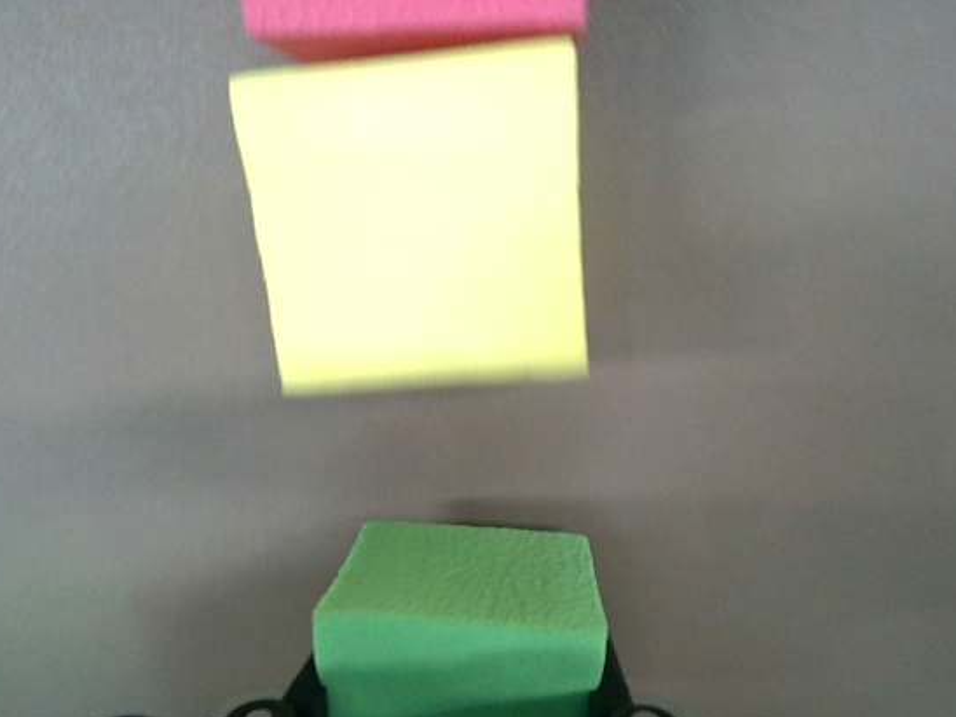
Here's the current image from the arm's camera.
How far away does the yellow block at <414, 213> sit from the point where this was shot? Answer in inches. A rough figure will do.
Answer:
5 in
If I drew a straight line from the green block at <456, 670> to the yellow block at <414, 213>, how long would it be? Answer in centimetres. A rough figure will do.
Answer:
9 cm
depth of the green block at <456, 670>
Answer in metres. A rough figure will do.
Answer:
0.12 m
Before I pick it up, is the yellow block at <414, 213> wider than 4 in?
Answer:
No
